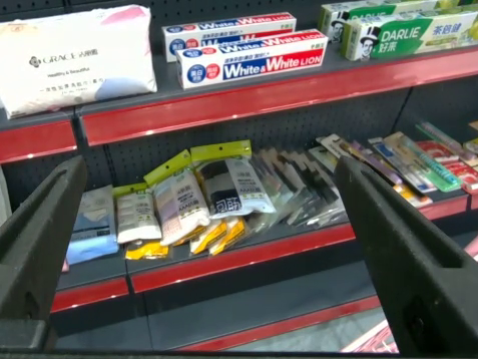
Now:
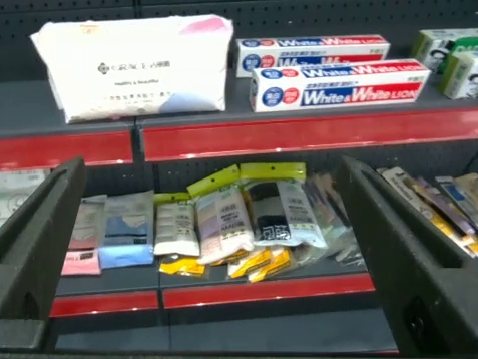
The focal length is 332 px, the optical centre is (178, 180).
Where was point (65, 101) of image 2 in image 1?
[4, 98]
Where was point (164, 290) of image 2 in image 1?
[133, 275]
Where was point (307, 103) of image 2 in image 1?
[228, 76]
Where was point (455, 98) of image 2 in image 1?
[354, 60]
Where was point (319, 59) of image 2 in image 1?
[238, 38]
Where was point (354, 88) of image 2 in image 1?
[267, 59]
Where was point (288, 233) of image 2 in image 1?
[239, 204]
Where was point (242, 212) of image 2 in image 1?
[196, 191]
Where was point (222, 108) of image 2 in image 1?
[154, 89]
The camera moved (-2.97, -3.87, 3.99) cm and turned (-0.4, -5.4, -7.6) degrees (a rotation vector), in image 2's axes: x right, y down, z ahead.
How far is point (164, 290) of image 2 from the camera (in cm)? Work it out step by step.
Match in image 1: (133, 275)
Lens distortion: small
Corrected for the turn = (133, 275) rotated by (0.4, 5.4, 7.6) degrees = (153, 267)
Shift in y = 267 − 290 = -23 px
Pixels from centre = 267 − 180 = 87 px
Depth = (focal length × move down − pixels from centre × move ahead) / shift = (332 × (-3.87) − 87 × 3.99) / (-23) = (-1284.84 − 347.13) / (-23) = -1631.97 / (-23) = 71.0 cm
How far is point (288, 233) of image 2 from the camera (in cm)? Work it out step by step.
Match in image 1: (239, 204)
Lens distortion: small
Corrected for the turn = (239, 204) rotated by (0.4, 5.4, 7.6) degrees = (268, 212)
Shift in y = 212 − 233 = -21 px
Pixels from centre = 212 − 180 = 32 px
Depth = (focal length × move down − pixels from centre × move ahead) / shift = (332 × (-3.87) − 32 × 3.99) / (-21) = (-1284.84 − 127.68) / (-21) = -1412.52 / (-21) = 67.3 cm
